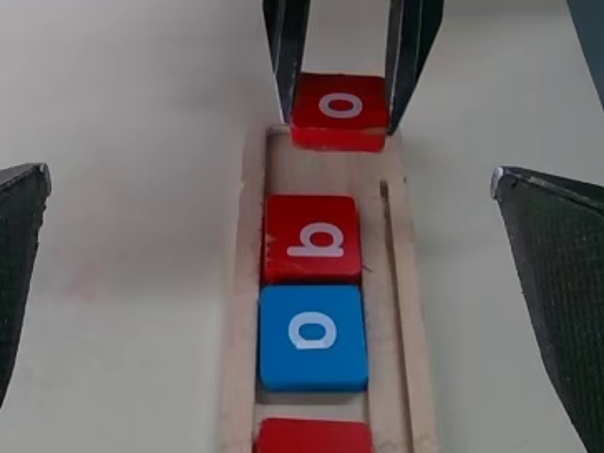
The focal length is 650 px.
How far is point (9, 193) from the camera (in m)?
0.086
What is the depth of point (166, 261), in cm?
21.3
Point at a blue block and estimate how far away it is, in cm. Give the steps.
Position in the image: (314, 344)
Edge pixels: (259, 338), (364, 338)
Apparent size = 364 - 259 = 105 px
Physical size ~ 3.0 cm
Distance = focal length * physical size / apparent size = 650 * 3.0 / 105 = 18.6 cm
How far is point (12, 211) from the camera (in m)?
0.086
